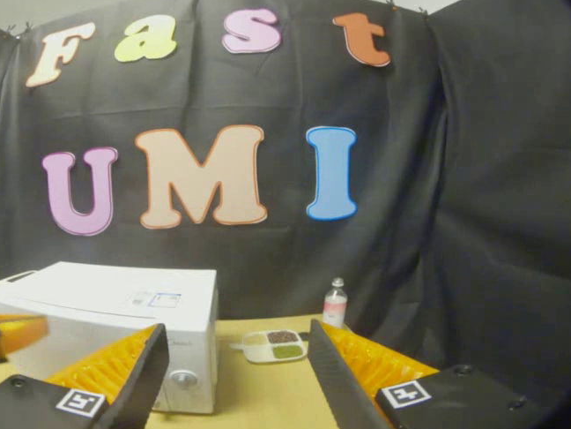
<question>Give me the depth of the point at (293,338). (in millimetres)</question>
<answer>It's about 712 millimetres away.</answer>
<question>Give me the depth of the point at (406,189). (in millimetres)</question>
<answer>It's about 918 millimetres away.</answer>
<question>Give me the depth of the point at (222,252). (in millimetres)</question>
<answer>It's about 827 millimetres away.</answer>
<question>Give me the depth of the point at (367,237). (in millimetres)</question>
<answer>It's about 910 millimetres away.</answer>
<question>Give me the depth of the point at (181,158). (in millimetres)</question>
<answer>It's about 758 millimetres away.</answer>
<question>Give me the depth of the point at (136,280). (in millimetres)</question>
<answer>It's about 525 millimetres away.</answer>
